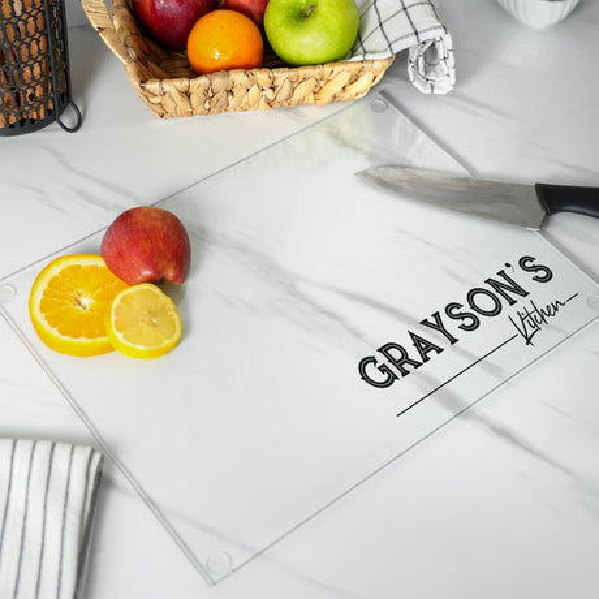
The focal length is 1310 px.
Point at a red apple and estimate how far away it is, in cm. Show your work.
Position in the image: (147, 246)
Endpoints: (103, 238), (190, 254)
Span in pixels = √((190 - 103)² + (254 - 238)²) = 88 px
True span ≈ 7.1 cm
Distance = focal length × true span / span in pixels = 1310 × 7.1 / 88 = 105.7 cm
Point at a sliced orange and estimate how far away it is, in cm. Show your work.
Position in the image: (74, 304)
Endpoints: (68, 353), (80, 254)
Span in pixels = √((80 - 68)² + (353 - 254)²) = 100 px
True span ≈ 7.9 cm
Distance = focal length × true span / span in pixels = 1310 × 7.9 / 100 = 103.5 cm
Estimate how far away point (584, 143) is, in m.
1.225
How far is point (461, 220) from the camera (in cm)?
114.7
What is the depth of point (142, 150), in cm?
117.8
